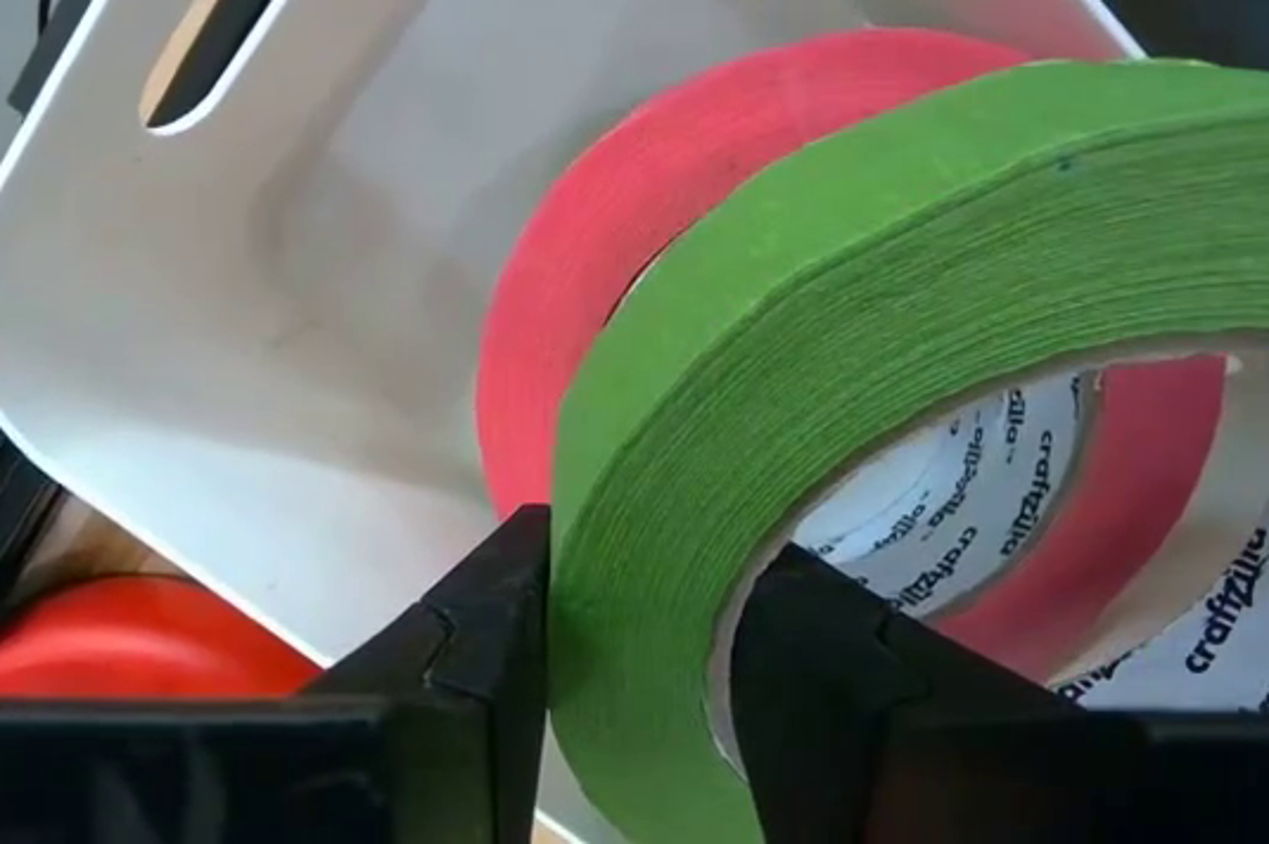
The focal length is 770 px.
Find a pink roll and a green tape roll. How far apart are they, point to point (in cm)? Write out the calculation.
Pink roll: pixel (579, 299), depth ≈ 11.9 cm
Green tape roll: pixel (866, 299), depth ≈ 6.3 cm
Gap across the image ≈ 2.4 cm
Depth gap = 11.9 - 6.3 = 5.6 cm
Total distance = √(gap across the image² + depth gap²) = √(2.4² + 5.6²) = 6.1 cm
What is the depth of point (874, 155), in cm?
6.8
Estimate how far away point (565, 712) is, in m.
0.09
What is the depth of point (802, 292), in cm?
6.3
